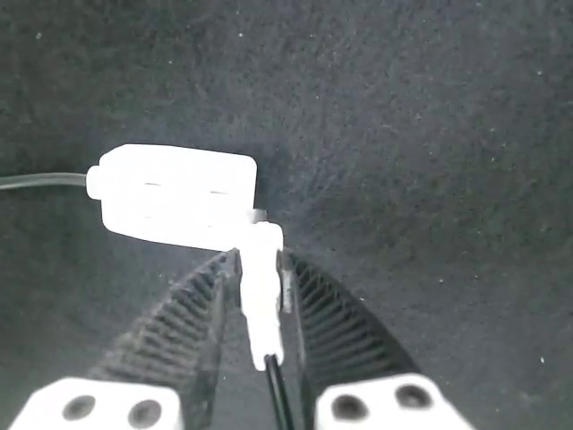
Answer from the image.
the white plug at (261, 296) depth estimate (mm)	120
nearest to cam (the white outlet block at (175, 198)|pixel (566, 356))	white outlet block at (175, 198)
pixel (207, 138) depth (from camera) (mm)	140
pixel (212, 159) distance to camera (mm)	131
